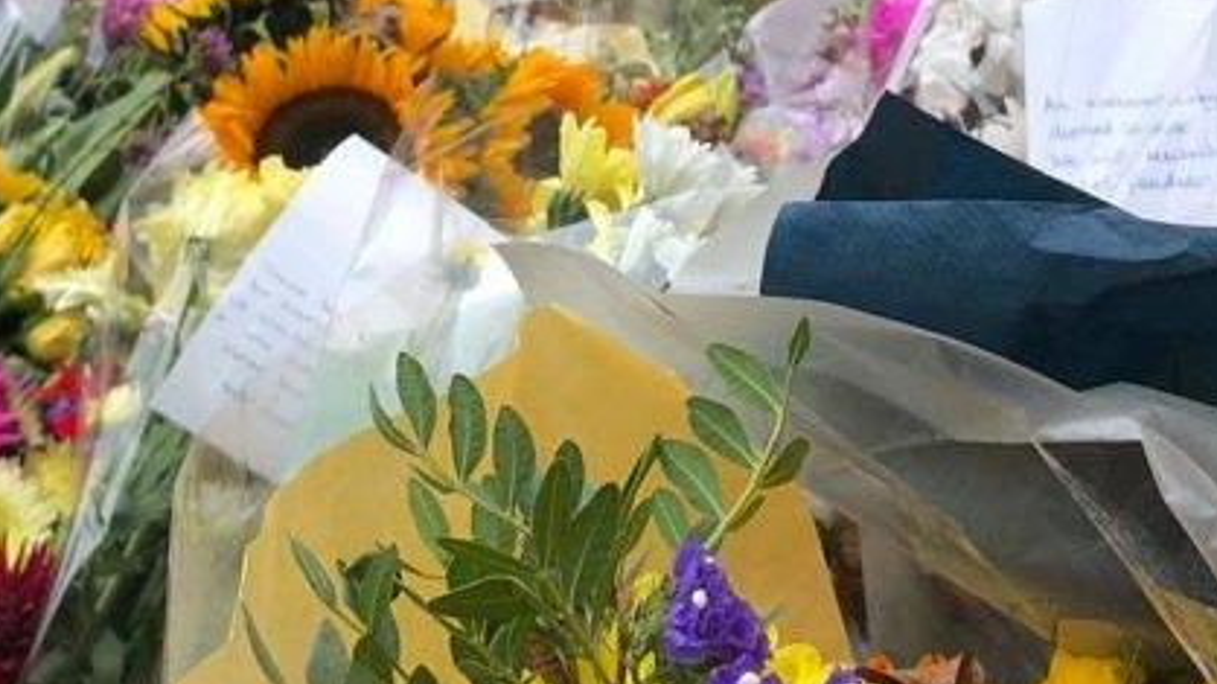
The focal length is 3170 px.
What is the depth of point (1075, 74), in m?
1.375
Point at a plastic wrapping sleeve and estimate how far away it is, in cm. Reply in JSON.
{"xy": [880, 464], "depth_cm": 101.3}
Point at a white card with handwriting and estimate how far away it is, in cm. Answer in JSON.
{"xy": [1168, 103], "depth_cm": 133.4}
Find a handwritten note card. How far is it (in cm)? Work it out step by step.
Location: (318, 304)
Edges: (196, 435), (429, 184)
Size in pixels = sqrt((429 - 196)^2 + (435 - 184)^2) = 342 px
Actual size ≈ 11.7 cm
Distance from the camera = focal length * actual size / size in pixels = 3170 * 11.7 / 342 = 108.4 cm
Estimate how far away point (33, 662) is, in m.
1.221
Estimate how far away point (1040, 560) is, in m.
1.025
